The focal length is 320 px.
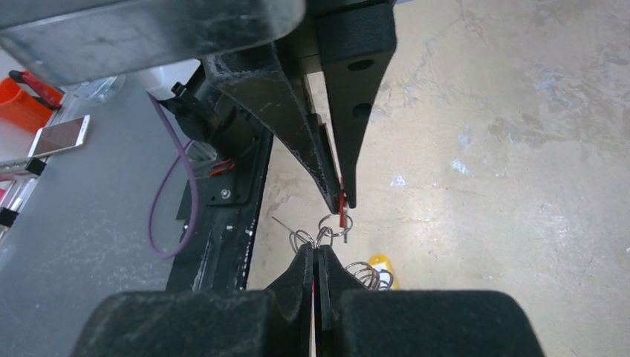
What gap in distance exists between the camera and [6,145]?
717mm

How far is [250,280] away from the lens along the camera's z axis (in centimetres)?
38.5

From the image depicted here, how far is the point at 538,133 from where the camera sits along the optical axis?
35.5cm

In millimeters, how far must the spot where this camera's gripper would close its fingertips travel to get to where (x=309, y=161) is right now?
36

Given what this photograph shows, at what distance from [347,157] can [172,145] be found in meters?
0.476

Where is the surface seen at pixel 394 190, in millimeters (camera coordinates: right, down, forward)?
(87, 9, 379)

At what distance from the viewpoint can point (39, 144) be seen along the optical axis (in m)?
0.677

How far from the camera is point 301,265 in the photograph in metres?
0.108

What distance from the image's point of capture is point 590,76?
1.201 feet

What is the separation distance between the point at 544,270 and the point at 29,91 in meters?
0.990

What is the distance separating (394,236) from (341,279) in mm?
271

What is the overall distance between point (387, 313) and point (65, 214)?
0.686 metres

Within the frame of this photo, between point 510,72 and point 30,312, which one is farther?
point 30,312

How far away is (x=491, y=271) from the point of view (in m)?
0.305

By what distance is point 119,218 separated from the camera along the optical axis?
502 mm

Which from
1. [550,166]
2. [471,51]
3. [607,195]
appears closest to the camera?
[607,195]

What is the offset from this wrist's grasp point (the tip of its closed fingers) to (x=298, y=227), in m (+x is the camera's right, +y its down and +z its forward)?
(-0.026, 0.029, 0.250)

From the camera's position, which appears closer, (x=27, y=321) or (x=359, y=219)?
(x=359, y=219)

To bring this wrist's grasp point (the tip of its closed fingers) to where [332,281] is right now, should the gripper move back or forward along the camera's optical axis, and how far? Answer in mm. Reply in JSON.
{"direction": "back", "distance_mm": 56}

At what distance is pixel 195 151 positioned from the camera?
19.35 inches

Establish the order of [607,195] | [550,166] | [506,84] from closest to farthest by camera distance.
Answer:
[607,195] < [550,166] < [506,84]

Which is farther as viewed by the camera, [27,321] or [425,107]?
[27,321]

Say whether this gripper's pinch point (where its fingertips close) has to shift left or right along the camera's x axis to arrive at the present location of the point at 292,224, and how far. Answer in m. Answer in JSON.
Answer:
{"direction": "left", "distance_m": 0.034}

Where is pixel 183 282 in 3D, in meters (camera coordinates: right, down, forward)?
(-0.173, 0.125, 0.405)

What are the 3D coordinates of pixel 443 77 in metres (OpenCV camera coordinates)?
(0.166, -0.142, 0.434)

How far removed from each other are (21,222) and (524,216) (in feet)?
2.601

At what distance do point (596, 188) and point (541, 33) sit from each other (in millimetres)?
228
